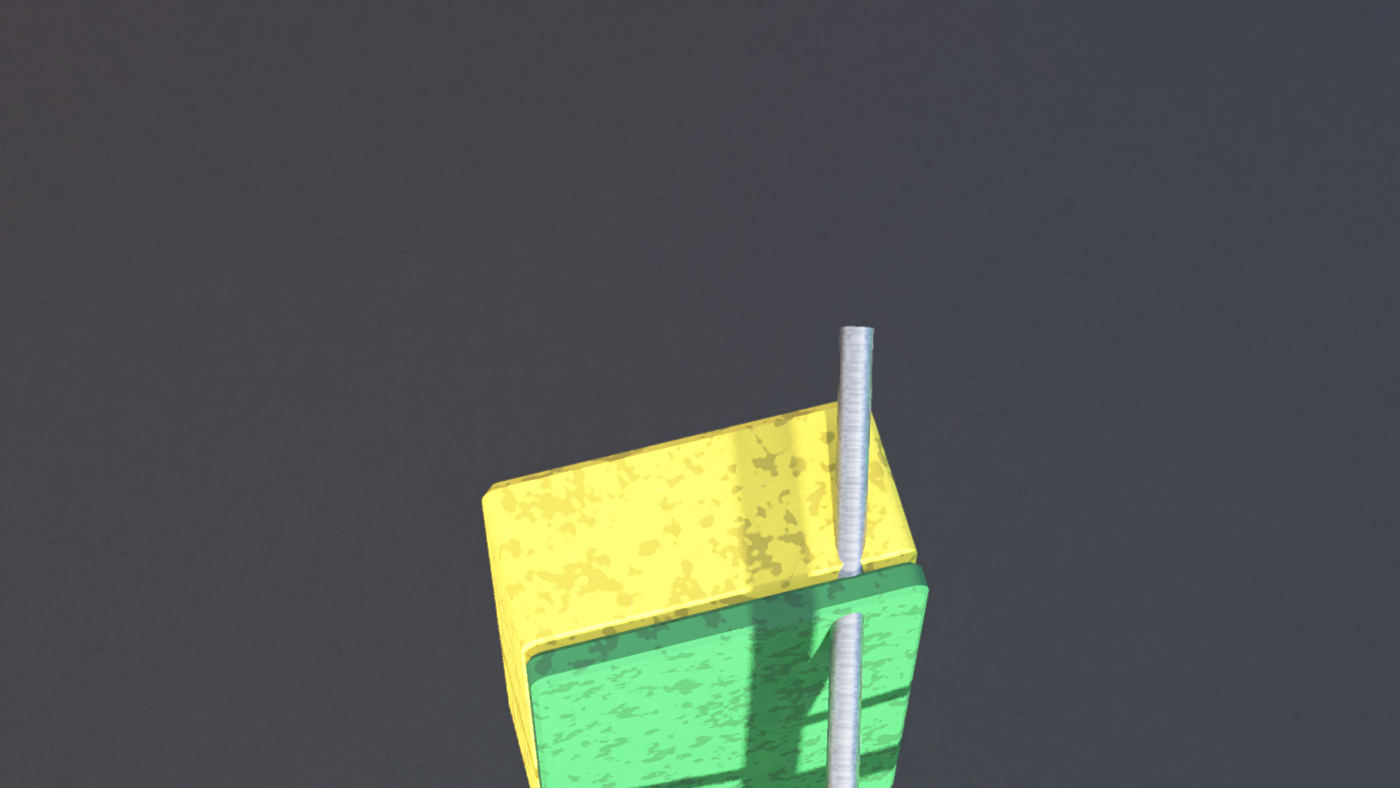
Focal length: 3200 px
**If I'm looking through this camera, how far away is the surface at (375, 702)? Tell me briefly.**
1758 mm, roughly.

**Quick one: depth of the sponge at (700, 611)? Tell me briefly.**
Depth: 549 mm.

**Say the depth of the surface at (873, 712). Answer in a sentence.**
The surface at (873, 712) sits about 600 mm away.

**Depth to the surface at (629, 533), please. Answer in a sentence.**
I'd estimate 554 mm.

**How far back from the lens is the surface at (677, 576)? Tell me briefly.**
Roughly 550 mm from the viewpoint.

